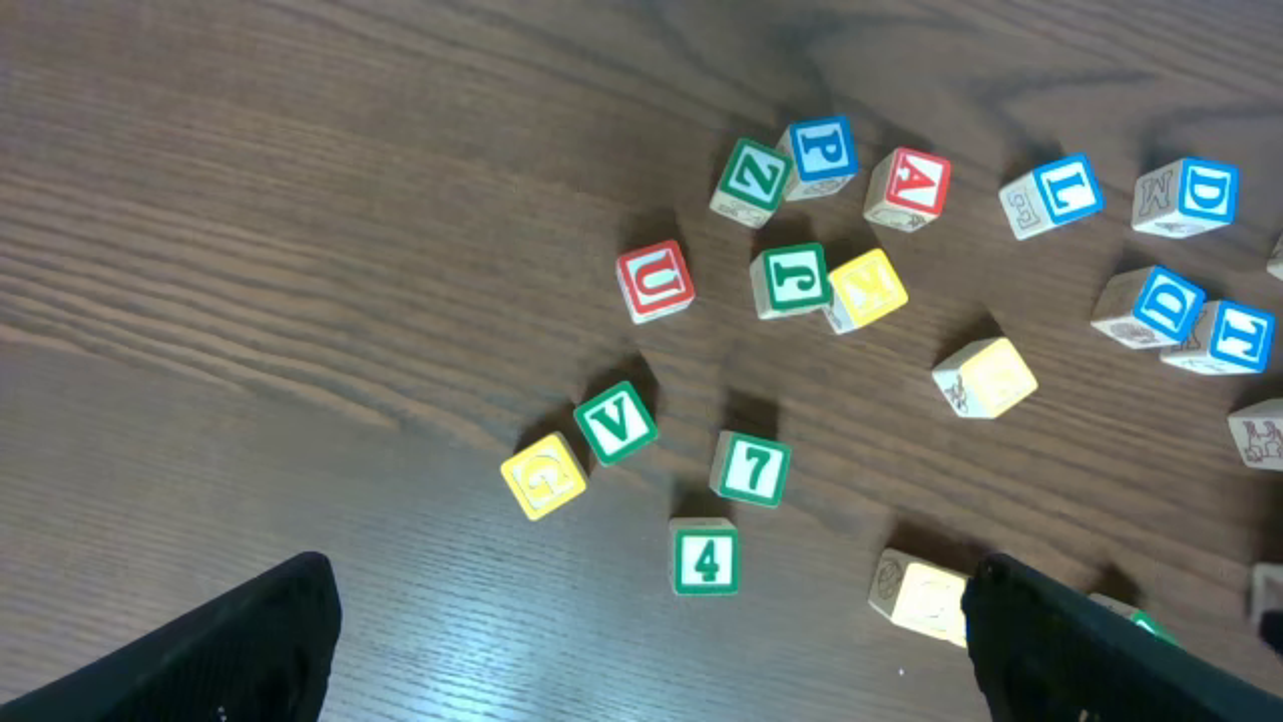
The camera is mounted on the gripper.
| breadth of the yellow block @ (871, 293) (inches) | 1.2 |
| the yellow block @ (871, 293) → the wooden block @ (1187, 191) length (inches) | 6.9 |
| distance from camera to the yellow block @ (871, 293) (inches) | 12.3 |
